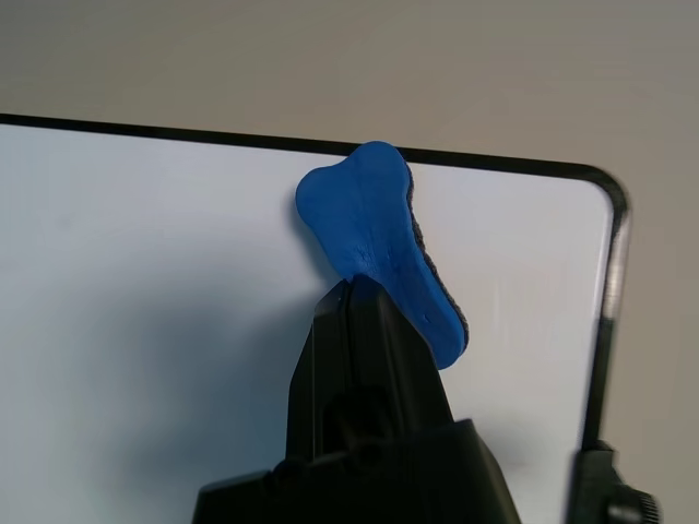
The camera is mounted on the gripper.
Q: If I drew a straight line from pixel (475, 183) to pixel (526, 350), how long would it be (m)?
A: 0.065 meters.
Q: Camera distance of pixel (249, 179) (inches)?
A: 6.9 inches.
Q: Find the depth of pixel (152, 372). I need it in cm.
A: 18.2 centimeters.
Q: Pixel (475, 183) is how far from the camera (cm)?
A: 16.0 centimeters.
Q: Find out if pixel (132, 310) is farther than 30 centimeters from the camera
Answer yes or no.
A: No.
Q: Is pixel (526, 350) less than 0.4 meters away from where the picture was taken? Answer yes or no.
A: Yes.
